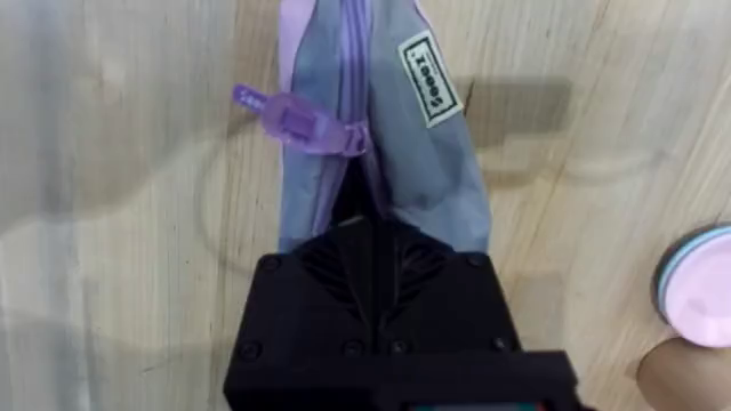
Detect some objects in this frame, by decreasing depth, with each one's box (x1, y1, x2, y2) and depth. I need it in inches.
brown round object: [637, 338, 731, 411], 10.5 in
pink round lid: [665, 234, 731, 348], 10.5 in
gray purple pencil case: [234, 0, 491, 251], 6.2 in

